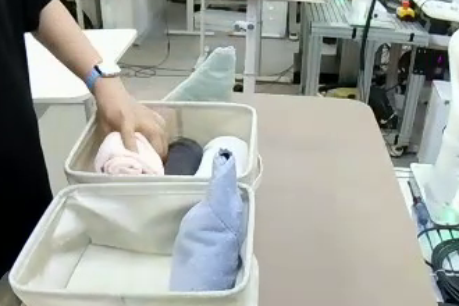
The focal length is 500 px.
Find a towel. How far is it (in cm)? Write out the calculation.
Pixel: (116, 160)
Opposite edges: (96, 154), (157, 154)
Span in the image = 157 - 96 = 61 px
Physical span ≈ 9.3 cm
Distance from the camera = focal length * physical span / span in the image = 500 * 9.3 / 61 = 76.2 cm
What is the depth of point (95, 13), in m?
3.810
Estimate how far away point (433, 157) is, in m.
2.453
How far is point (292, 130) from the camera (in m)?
1.083
